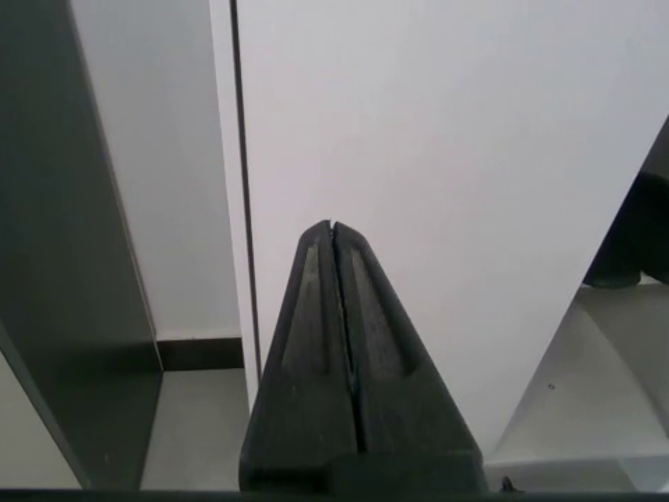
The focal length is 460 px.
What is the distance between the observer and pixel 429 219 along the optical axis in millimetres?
361

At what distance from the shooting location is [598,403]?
0.652 m

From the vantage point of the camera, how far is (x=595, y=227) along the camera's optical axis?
0.368 metres

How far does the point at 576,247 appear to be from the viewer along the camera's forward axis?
0.378 meters

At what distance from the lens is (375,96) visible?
0.296m

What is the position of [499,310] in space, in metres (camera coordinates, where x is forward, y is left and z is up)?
(0.419, -0.145, -0.053)

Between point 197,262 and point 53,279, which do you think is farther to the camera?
point 197,262

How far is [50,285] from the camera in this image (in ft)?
1.404

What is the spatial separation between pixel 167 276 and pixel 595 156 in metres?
0.602

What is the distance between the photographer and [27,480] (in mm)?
480

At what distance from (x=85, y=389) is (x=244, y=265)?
0.283 m

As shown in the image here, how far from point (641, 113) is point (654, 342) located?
1.495 ft

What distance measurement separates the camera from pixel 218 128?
1.911 feet

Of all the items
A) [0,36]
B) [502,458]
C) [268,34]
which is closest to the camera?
[268,34]

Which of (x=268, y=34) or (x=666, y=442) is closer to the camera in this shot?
(x=268, y=34)

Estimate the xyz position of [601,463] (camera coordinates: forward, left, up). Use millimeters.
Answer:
(620, -344, -276)

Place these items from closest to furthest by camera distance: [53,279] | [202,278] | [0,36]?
[0,36] → [53,279] → [202,278]

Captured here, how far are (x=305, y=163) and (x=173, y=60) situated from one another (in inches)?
12.33

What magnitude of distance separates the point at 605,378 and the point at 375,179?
0.546 meters

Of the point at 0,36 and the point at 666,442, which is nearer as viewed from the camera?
the point at 0,36

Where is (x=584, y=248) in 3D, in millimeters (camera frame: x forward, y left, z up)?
(380, -196, 1)

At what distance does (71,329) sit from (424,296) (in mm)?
368

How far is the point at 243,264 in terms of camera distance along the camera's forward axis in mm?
374
